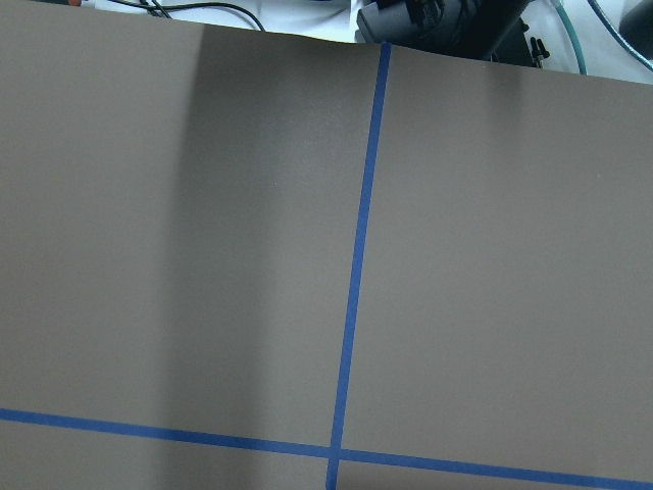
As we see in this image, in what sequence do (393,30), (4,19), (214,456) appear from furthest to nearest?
(393,30) → (4,19) → (214,456)

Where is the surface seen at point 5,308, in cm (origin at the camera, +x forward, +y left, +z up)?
(44.4, 30.4, -6.2)

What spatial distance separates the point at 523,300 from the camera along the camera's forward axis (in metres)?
0.464

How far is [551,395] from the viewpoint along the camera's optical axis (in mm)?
456

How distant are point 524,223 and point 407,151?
137mm

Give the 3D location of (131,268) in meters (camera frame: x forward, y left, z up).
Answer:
(0.452, 0.188, -0.025)

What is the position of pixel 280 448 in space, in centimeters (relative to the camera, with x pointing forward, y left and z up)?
(44.2, 4.4, -19.3)

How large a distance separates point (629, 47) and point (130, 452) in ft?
2.160

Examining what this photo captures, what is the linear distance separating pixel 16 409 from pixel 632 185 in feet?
2.094

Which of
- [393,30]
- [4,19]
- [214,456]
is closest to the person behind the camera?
[214,456]

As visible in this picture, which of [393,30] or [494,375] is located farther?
[393,30]

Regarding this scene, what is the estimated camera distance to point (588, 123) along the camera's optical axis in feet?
1.583

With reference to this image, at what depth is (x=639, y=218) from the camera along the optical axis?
47.6 centimetres

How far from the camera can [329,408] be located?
0.447 m

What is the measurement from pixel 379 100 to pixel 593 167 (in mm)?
229

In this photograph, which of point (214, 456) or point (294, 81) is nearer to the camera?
point (214, 456)

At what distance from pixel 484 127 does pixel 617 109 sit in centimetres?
14.3

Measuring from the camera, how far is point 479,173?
47.3cm

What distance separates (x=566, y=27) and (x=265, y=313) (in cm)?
49.6

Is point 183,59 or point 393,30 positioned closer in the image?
point 183,59

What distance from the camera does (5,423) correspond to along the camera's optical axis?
1.425 feet

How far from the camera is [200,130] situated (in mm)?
466

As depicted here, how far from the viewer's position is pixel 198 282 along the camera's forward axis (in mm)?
453
